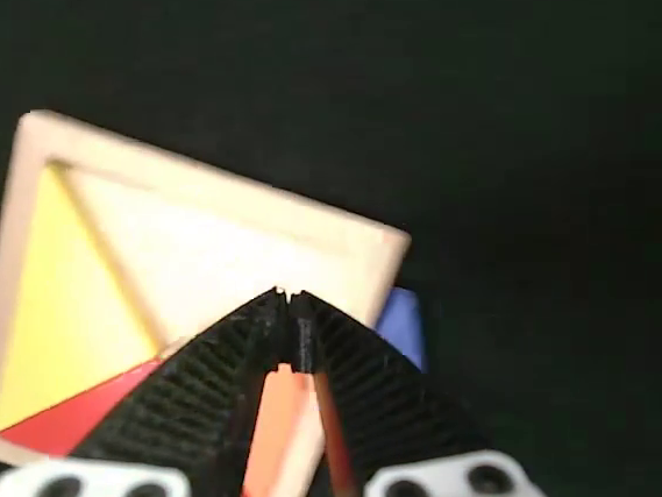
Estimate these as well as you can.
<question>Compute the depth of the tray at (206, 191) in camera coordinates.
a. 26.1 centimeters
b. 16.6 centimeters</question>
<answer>b</answer>
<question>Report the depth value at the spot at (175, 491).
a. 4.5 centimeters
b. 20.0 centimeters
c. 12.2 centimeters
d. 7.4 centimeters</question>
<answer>d</answer>
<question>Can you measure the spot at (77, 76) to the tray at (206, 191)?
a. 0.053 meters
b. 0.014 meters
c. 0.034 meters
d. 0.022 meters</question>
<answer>a</answer>
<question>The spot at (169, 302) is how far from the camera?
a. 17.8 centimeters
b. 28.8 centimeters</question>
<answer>a</answer>
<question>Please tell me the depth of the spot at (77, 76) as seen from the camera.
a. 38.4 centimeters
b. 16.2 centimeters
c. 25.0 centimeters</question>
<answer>b</answer>
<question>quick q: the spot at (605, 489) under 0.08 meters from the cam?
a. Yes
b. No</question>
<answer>b</answer>
